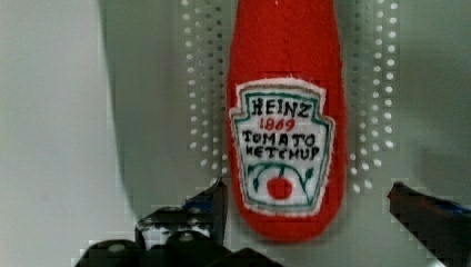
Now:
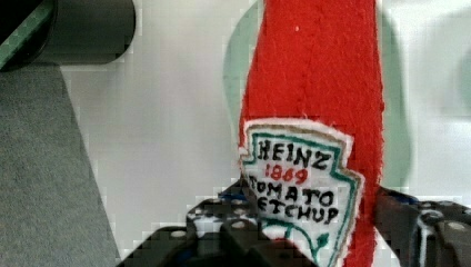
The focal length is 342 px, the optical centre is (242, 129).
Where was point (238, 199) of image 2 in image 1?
on the gripper
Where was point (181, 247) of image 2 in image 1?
on the gripper
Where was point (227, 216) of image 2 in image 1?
on the gripper
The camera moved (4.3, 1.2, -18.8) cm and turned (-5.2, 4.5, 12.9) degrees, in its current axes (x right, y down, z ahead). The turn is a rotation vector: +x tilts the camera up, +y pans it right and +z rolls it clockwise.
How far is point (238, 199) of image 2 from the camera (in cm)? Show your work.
In image 1: it moves with the camera, so can't triangulate
Estimated depth ≈ 13.1 cm
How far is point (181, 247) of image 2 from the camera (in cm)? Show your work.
In image 1: it moves with the camera, so can't triangulate
Estimated depth ≈ 9.7 cm
